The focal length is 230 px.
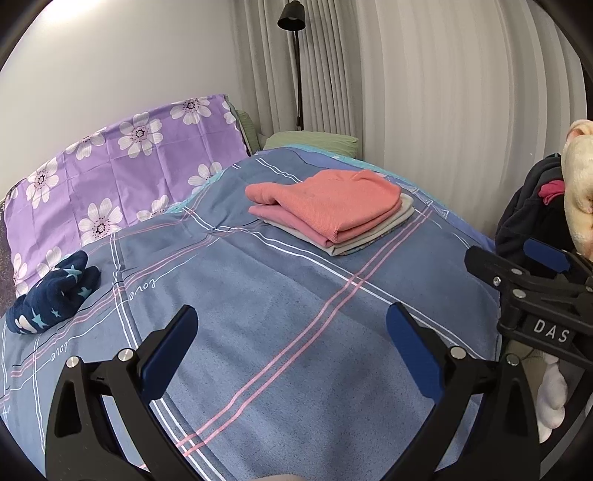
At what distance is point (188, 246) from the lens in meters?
0.466

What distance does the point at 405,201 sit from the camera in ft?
1.320

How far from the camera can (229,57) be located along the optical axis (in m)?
1.166

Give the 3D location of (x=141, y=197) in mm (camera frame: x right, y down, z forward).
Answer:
(-690, -195, 849)

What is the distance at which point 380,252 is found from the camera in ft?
1.191

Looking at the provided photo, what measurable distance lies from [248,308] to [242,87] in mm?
1586

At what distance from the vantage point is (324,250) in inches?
13.09

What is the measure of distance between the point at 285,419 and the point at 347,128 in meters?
1.119

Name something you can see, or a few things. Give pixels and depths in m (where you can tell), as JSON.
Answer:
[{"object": "navy star-print garment", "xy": [52, 297]}, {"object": "bed", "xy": [260, 295], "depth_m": 0.309}, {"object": "purple flowered pillow", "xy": [111, 165], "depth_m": 0.759}]

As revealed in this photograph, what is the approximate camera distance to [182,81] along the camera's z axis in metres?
1.018

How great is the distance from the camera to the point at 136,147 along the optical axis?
836 millimetres

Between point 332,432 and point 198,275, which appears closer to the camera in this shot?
point 332,432

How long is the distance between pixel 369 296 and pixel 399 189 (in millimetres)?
198

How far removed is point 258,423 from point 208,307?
18.1cm

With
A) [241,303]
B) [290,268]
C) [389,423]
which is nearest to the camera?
[389,423]

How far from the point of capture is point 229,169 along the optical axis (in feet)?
2.859

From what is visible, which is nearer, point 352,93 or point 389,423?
point 389,423

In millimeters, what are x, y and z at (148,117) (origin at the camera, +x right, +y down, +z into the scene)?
(-747, -629, 861)
